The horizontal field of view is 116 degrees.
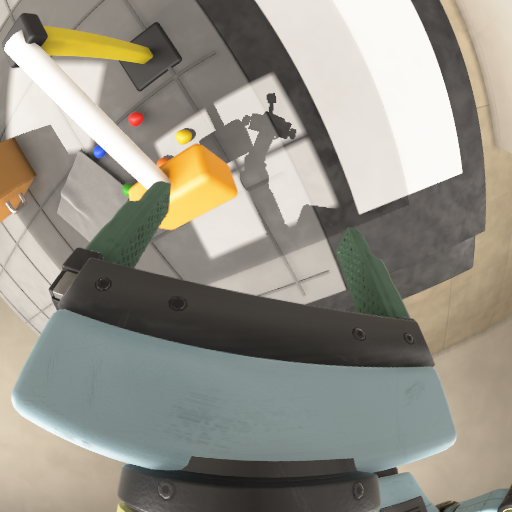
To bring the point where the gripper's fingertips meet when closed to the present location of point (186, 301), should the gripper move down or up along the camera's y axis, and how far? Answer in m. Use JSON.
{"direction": "down", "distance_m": 0.035}

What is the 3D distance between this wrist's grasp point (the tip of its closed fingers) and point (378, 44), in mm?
345

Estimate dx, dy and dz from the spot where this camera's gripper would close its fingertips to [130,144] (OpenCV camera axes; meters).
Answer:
(-0.106, -0.069, 0.026)

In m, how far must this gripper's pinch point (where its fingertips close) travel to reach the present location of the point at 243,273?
0.362

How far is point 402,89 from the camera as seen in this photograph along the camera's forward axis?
10.92 inches

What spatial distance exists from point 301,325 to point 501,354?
2.927 meters

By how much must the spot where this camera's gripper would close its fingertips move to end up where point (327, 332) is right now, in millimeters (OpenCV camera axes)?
(17, 44, -87)

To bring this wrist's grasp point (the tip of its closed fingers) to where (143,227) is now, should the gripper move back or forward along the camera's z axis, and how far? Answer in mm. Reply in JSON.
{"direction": "back", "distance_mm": 45}

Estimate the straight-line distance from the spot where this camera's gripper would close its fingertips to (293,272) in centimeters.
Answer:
35.9

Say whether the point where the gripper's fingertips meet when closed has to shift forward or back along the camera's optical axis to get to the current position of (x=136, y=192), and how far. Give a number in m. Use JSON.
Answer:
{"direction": "forward", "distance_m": 0.082}

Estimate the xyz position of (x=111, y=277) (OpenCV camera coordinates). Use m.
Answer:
(-0.038, 0.006, 0.059)

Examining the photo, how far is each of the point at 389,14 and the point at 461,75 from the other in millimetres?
161

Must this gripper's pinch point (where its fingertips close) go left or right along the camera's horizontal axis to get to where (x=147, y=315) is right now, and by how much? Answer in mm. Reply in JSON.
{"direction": "left", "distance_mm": 27}

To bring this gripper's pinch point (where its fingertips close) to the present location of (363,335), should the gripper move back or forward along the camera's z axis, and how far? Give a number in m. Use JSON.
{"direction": "back", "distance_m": 0.085}

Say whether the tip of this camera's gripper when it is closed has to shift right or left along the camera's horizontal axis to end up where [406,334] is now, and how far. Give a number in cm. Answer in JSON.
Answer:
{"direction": "right", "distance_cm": 4.7}

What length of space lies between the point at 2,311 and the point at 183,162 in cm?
272.4

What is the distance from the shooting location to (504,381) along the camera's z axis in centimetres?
128.9

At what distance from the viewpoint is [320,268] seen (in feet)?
1.604

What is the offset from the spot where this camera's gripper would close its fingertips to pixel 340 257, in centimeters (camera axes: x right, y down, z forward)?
(5.1, 2.4, 0.2)

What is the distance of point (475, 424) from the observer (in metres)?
1.219
